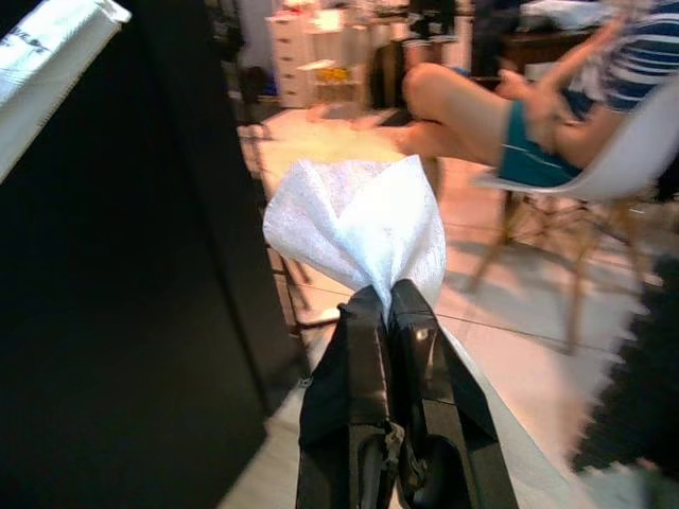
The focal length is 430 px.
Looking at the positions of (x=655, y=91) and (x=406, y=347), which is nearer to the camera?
(x=406, y=347)

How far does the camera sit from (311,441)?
0.219ft

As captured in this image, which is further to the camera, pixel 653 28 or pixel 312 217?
pixel 653 28

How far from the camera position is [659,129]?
0.838m

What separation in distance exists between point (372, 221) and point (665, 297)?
603 mm

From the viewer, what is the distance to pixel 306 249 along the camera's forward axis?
0.377 ft

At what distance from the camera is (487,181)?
1098mm

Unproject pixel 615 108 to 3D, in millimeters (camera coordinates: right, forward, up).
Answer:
(531, 821, 273)

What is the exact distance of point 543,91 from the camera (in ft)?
3.168

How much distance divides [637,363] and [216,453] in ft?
2.449

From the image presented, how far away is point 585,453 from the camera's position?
0.801m

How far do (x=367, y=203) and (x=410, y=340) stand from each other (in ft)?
0.160

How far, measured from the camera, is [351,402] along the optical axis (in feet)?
0.215

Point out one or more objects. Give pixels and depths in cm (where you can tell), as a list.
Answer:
- dark panel [127, 264]
- seated person [498, 117]: 101.4 cm
- white chair [625, 160]: 86.5 cm
- tiled floor [509, 351]
- crumpled white tissue [354, 228]: 10.8 cm

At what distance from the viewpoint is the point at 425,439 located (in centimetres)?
6.4

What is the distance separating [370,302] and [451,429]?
33 mm

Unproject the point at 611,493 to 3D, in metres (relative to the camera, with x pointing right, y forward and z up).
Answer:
(0.515, 0.812, -0.461)

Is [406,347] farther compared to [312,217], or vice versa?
[312,217]
